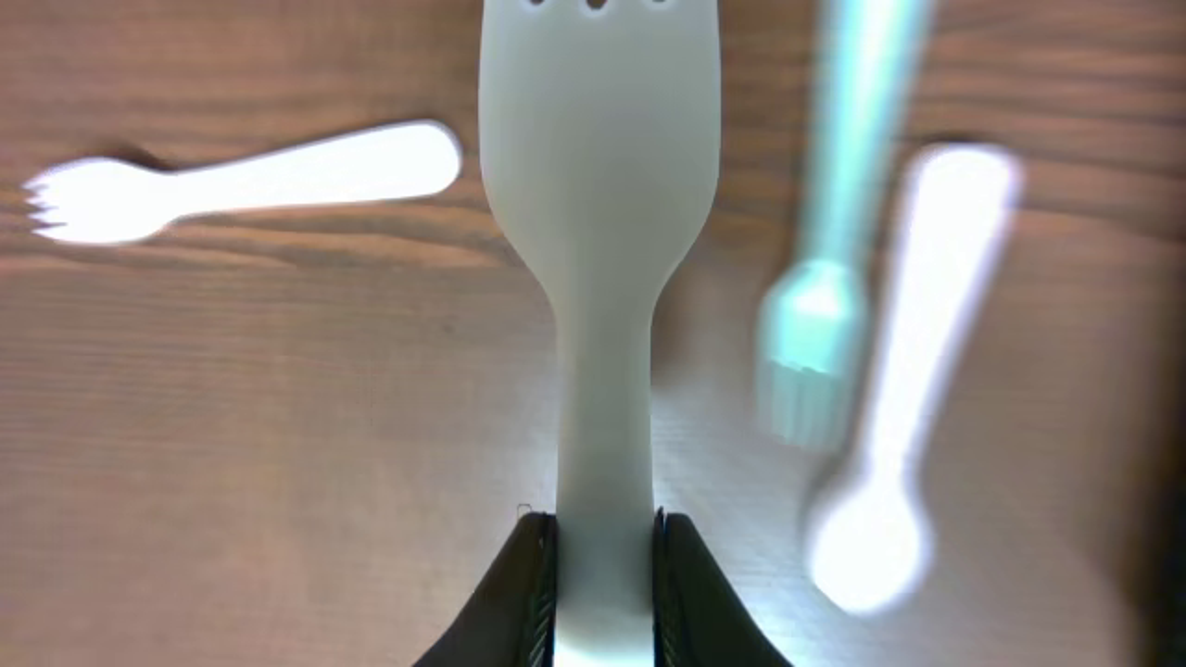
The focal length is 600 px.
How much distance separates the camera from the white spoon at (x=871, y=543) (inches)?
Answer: Looks like 8 inches.
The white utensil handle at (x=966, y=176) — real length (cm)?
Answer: Probably 11 centimeters.
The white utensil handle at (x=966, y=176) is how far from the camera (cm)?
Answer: The white utensil handle at (x=966, y=176) sits about 18 centimeters away.
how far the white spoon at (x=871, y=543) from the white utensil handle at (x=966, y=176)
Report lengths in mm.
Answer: 125 millimeters or so.
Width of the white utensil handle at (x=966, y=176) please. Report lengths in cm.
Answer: About 3 centimeters across.
